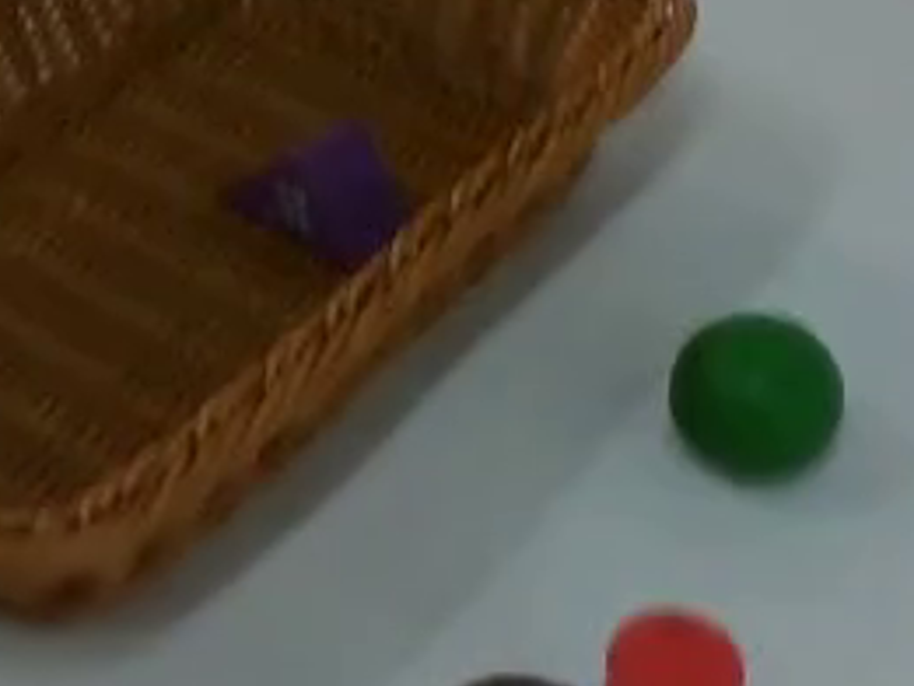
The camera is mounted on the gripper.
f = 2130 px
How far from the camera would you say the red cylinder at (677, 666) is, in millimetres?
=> Around 447 millimetres.
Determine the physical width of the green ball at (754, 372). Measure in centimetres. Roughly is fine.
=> Around 4 centimetres.
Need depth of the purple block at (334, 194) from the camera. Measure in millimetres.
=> Around 614 millimetres.
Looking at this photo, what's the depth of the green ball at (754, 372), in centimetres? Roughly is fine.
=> Around 54 centimetres.
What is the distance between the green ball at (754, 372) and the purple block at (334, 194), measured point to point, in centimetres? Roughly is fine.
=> Around 14 centimetres.
